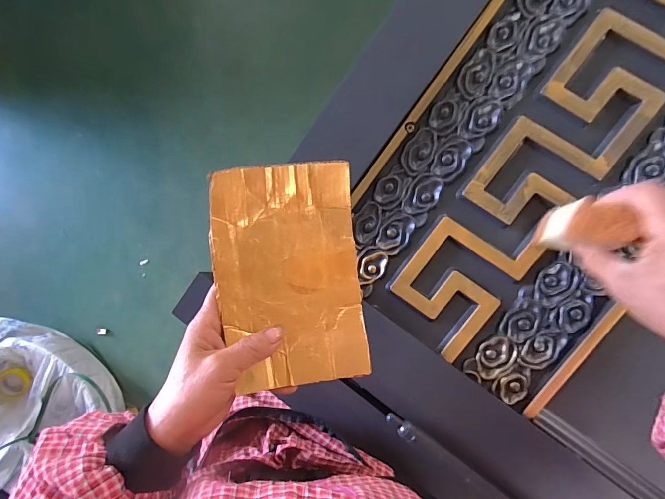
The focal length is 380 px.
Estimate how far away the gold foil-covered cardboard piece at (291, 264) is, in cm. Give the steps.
Opposite edges: (274, 164), (299, 386)
Physical span ≈ 17.3 cm
Span in pixels = √((299 - 274)² + (386 - 164)²) = 223 px
Distance from the camera = focal length × physical span / span in pixels = 380 × 17.3 / 223 = 29.5 cm
